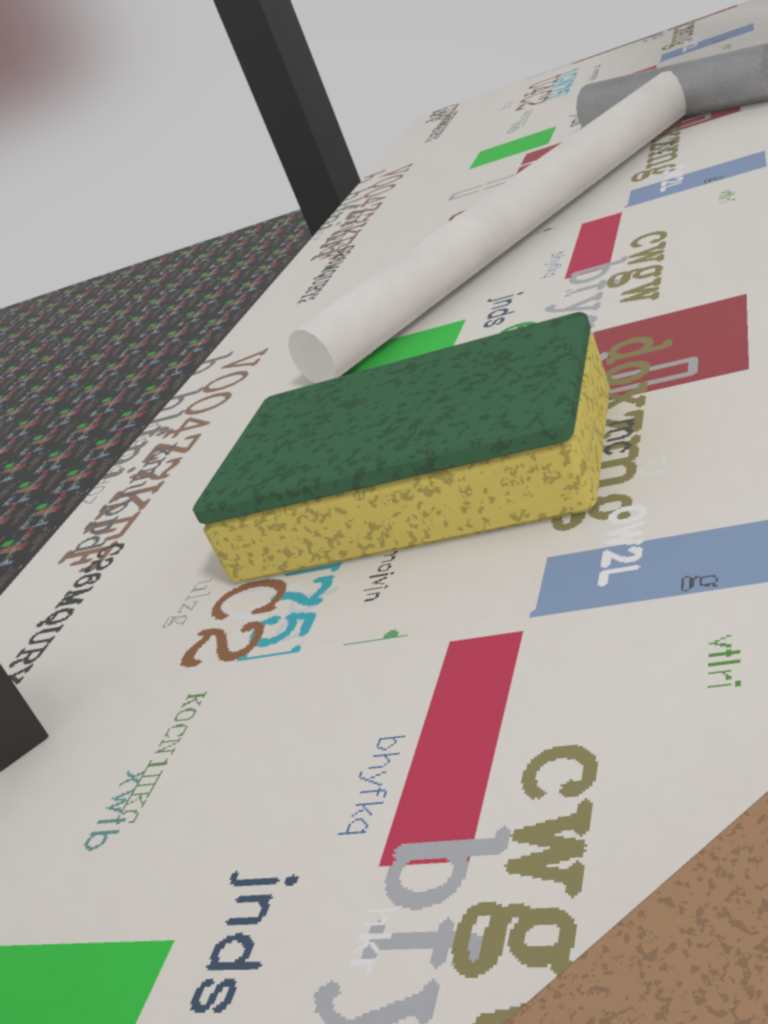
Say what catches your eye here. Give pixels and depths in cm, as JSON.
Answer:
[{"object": "sponge", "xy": [414, 453], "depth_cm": 29.0}]

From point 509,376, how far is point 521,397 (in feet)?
0.055

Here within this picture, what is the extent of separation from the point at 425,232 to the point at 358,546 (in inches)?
12.58

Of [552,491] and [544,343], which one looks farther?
[544,343]

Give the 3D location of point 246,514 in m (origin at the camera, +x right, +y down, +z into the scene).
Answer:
(-0.038, 0.001, 0.311)

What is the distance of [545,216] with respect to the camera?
1.668 ft

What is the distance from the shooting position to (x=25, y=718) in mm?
288

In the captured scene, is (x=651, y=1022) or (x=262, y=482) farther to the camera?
(x=262, y=482)

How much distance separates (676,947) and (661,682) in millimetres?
109

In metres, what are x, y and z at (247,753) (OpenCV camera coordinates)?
(-0.031, 0.055, 0.254)

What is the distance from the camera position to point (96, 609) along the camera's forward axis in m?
0.348

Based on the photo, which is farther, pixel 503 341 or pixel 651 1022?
pixel 503 341

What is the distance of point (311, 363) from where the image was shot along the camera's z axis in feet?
1.436

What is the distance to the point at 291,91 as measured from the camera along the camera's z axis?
4.267 ft

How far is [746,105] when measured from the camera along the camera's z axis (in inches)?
22.10

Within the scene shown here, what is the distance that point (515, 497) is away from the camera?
11.35 inches

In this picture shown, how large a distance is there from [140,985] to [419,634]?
10.1 centimetres

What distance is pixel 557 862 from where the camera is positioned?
0.194m
